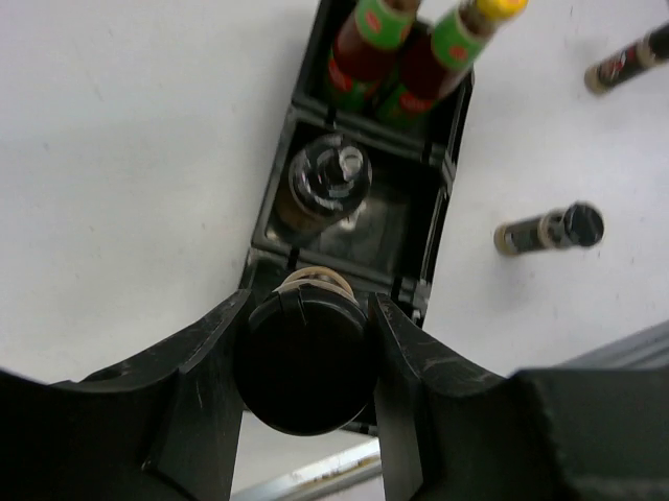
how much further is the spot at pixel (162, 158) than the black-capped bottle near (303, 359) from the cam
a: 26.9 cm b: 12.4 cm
a
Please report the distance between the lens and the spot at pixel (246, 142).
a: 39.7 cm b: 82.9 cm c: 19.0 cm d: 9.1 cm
a
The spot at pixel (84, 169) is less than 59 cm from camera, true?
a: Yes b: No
a
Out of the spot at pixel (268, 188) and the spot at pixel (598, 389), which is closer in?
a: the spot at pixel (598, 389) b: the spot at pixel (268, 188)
a
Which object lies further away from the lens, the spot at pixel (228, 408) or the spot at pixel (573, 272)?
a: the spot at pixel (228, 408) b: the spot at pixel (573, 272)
b
